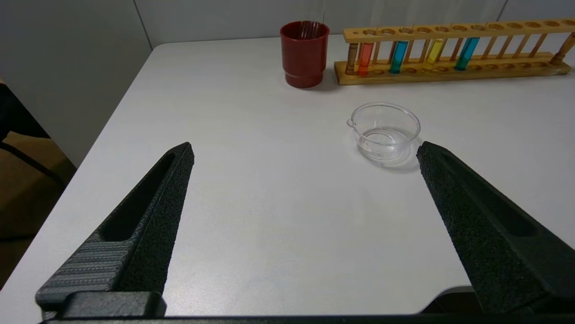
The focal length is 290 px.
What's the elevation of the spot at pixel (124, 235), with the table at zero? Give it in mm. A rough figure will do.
Approx. 215 mm
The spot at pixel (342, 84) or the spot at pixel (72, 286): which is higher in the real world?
The spot at pixel (72, 286)
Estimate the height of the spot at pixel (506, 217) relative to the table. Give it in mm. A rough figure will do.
Approx. 208 mm
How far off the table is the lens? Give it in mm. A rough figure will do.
Approx. 282 mm
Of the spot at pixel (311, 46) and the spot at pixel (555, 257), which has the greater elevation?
The spot at pixel (555, 257)
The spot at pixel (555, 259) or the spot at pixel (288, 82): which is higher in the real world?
The spot at pixel (555, 259)
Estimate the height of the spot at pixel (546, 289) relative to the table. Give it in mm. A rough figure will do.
Approx. 216 mm
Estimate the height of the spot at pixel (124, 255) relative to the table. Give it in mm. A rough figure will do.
Approx. 218 mm
